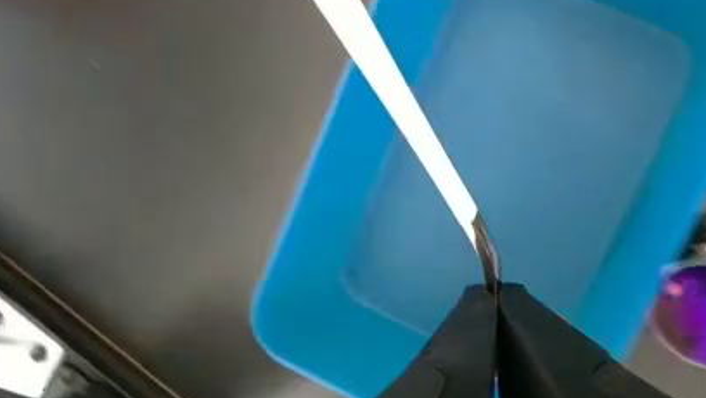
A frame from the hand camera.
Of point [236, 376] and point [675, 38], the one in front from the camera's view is point [675, 38].
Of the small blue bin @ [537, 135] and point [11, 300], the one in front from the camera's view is the small blue bin @ [537, 135].
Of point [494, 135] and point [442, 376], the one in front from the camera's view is point [442, 376].
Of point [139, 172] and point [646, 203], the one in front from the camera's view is point [646, 203].
